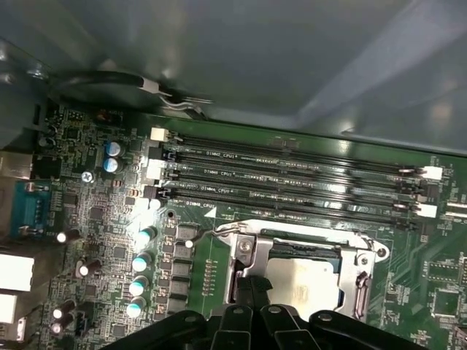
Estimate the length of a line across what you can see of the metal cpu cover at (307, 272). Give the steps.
Actual size: about 8.1 cm
Opposite edges: (230, 263), (371, 280)
Apparent size = sqrt((371 - 230)^2 + (280 - 263)^2) = 142 px
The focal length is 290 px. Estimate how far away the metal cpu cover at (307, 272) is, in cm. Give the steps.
Distance from the camera = focal length * actual size / apparent size = 290 * 8.1 / 142 = 16.5 cm
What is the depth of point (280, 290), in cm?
16.6
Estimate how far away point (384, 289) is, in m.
0.172
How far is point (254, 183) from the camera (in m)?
0.168
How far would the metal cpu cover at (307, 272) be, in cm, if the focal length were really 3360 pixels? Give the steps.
Distance from the camera = focal length * actual size / apparent size = 3360 * 8.1 / 142 = 191.7 cm
